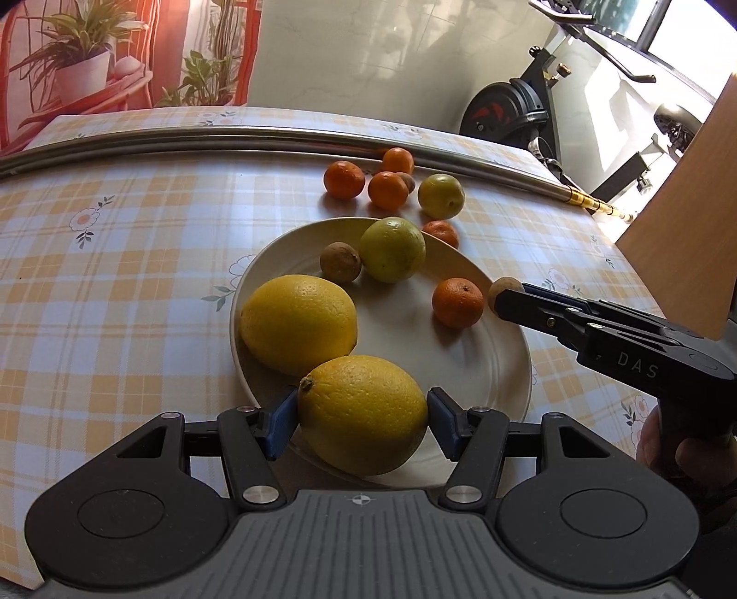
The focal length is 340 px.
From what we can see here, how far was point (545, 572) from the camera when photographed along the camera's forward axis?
0.122 feet

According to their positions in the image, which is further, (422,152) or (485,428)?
(422,152)

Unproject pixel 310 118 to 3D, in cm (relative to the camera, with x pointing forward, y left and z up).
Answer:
(42.4, 7.2, 27.0)

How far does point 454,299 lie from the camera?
22.8 cm

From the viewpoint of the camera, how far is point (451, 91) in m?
1.316

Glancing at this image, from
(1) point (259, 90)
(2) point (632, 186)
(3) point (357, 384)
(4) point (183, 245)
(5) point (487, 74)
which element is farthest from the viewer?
(5) point (487, 74)

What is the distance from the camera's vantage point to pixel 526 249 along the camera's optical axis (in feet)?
1.151

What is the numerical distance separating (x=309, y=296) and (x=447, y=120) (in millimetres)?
1629

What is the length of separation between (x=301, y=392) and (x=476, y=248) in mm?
255

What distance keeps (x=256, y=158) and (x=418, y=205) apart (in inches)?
7.00

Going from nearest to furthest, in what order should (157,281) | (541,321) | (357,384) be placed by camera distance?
(357,384), (541,321), (157,281)

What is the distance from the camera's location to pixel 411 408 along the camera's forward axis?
4.93 inches

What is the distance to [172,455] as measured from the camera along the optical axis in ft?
0.227

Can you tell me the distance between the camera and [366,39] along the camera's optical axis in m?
1.054

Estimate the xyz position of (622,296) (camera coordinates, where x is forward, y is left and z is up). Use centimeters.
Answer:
(36.5, -34.9, 2.0)

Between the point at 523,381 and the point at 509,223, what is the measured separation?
23.5cm

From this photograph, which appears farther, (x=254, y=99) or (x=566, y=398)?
(x=254, y=99)

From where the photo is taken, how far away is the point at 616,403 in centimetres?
25.0

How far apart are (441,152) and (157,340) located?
1.198 ft

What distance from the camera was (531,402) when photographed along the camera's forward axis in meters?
0.229

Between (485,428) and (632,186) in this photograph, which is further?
(632,186)

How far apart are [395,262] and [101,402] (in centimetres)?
20.8

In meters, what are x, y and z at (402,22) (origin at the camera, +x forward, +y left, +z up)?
(1.011, -0.164, 1.158)
